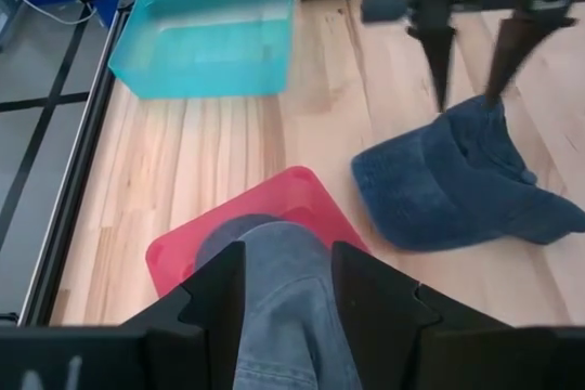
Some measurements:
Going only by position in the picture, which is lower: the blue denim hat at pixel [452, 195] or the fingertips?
the fingertips
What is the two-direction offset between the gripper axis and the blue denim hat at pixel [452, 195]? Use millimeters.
right by 181 mm; down by 60 mm
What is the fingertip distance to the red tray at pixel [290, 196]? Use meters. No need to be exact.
0.27 m
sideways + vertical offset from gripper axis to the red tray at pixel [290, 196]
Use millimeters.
right by 24 mm; down by 73 mm
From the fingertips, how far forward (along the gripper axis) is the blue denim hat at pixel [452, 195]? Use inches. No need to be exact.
9 in
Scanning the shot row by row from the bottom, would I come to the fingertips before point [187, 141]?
yes
